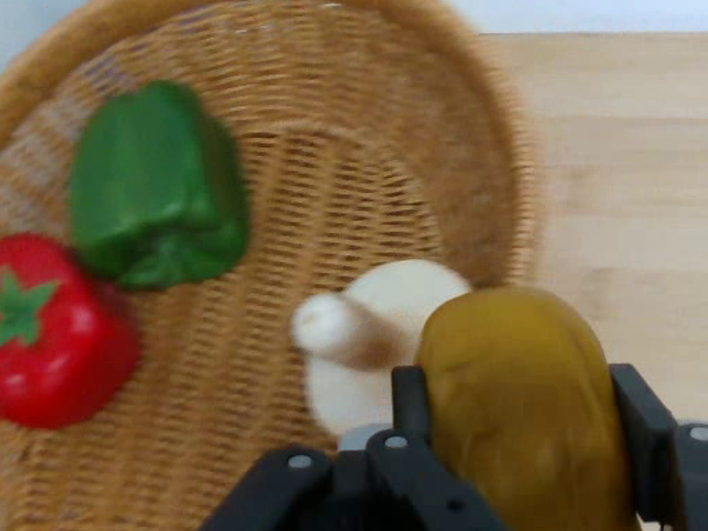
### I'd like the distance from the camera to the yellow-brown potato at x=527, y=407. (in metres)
0.170 metres, roughly.

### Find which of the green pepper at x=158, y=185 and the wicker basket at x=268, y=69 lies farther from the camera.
Farther: the wicker basket

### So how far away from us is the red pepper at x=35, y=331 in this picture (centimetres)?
About 33.2 centimetres from the camera.

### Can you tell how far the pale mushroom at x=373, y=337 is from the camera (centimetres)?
The camera is 28.9 centimetres from the pale mushroom at x=373, y=337.

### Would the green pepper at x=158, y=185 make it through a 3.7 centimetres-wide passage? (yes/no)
No

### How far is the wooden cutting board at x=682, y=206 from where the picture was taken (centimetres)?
About 36.0 centimetres from the camera.

